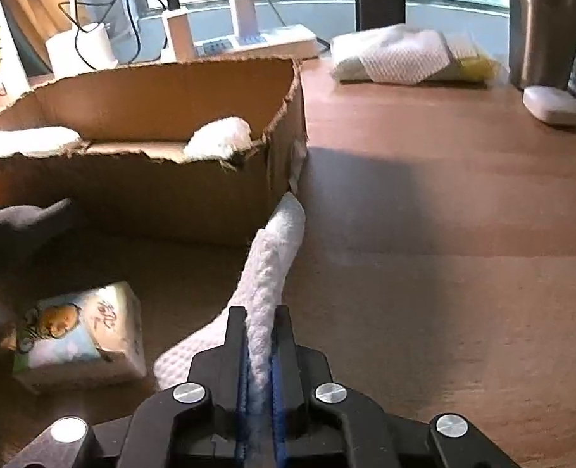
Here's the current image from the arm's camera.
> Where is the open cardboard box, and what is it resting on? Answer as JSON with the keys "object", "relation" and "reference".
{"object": "open cardboard box", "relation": "on", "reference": "brown wooden table"}
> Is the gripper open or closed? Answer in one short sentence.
The gripper is closed on a piece of cloth.
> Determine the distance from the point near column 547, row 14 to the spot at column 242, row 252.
0.367 m
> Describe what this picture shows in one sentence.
A black gripper holds a pale cloth over a brown wooden table, beside an open cardboard box and a small box with a colourful printed design.
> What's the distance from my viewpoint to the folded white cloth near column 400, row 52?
0.354 m
